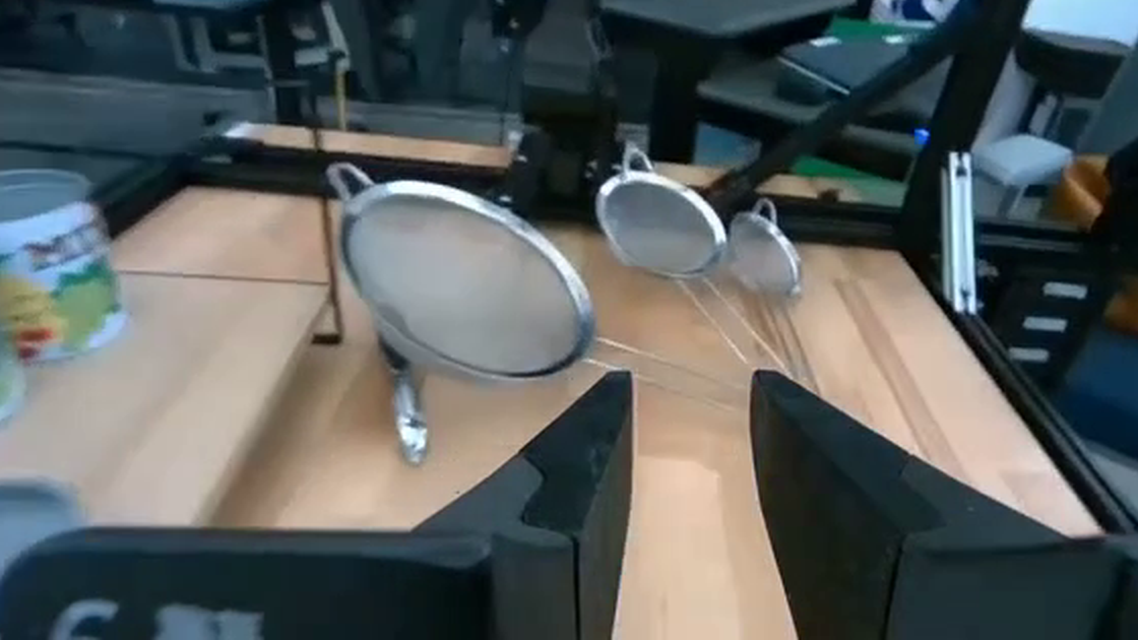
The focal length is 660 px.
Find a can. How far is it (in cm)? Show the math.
Location: (49, 287)
Edge pixels: (23, 172), (66, 356)
Apparent size = sqrt((66 - 23)**2 + (356 - 172)**2) = 189 px
Physical size ~ 9.9 cm
Distance = focal length * physical size / apparent size = 660 * 9.9 / 189 = 34.6 cm
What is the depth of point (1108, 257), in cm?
68.8
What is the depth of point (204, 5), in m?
1.604
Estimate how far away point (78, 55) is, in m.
2.979
